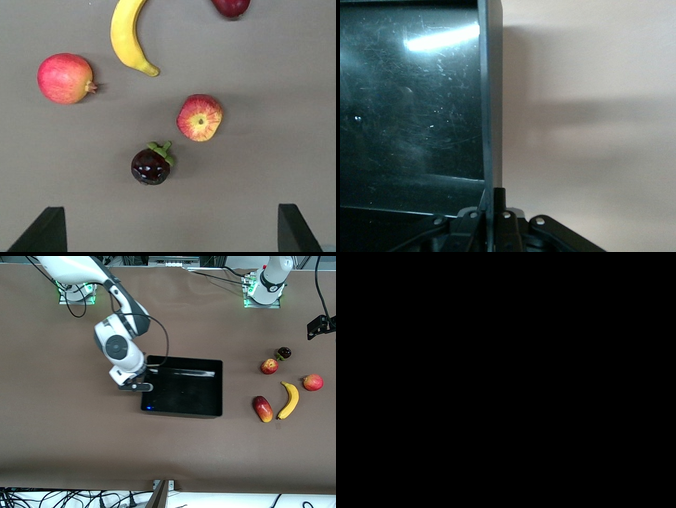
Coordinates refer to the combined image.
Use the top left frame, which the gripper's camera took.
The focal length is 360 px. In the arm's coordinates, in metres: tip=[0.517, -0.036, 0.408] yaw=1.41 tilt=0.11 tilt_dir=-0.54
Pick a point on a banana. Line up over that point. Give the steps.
Banana: pixel (137, 13)
Going straight down, the gripper lands at: (201, 65)
Error right in the picture ≈ -0.095 m
Error up in the picture ≈ 0.085 m
Picture right, in the arm's axes = (cos(yaw), sin(yaw)) = (cos(1.41), sin(1.41)) = (0.160, 0.987)
Picture up, in the arm's axes = (-sin(yaw), cos(yaw)) = (-0.987, 0.160)
Move = error right × picture right + error up × picture up = -0.095 × (0.160, 0.987) + 0.085 × (-0.987, 0.160) = (-0.099, -0.080) m
New position = tip + move = (0.517, -0.036) + (-0.099, -0.080) = (0.418, -0.116) m
Distance to move = √((-0.099)² + (-0.080)²) = 0.127 m
Lined up before the move (within 0.02 m)? 0.127 ≥ 0.02, so no
